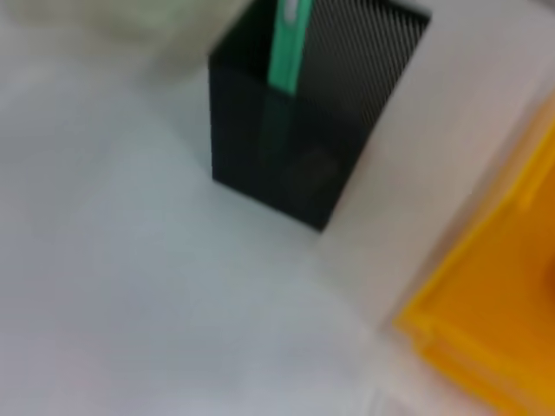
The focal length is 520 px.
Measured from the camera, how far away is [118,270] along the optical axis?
10.82 inches

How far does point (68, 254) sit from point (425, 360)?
19.3 centimetres

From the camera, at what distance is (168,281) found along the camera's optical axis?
0.275 metres

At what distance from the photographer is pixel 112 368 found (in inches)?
9.99

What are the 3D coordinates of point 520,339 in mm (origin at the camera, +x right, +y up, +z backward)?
(126, -69, -281)

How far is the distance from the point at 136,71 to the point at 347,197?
154mm

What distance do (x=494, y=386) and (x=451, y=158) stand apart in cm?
13.7

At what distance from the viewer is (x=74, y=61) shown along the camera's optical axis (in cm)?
32.9

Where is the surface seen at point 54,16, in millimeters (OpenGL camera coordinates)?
(-148, 124, -342)

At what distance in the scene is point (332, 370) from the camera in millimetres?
264

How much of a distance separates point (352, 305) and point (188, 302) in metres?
0.086

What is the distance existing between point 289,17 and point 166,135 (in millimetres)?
122

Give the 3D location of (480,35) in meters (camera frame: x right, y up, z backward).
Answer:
(0.140, 0.124, -0.376)

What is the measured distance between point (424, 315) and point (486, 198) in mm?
98

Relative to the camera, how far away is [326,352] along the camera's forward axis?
268 millimetres

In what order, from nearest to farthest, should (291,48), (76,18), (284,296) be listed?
1. (291,48)
2. (284,296)
3. (76,18)

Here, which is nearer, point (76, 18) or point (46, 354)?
point (46, 354)

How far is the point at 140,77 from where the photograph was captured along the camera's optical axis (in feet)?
1.081

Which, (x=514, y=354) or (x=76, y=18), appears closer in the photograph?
(x=514, y=354)

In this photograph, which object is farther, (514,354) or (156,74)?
(156,74)

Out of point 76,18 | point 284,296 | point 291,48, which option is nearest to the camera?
point 291,48

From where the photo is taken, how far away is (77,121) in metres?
0.311

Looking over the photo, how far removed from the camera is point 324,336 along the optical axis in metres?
0.271
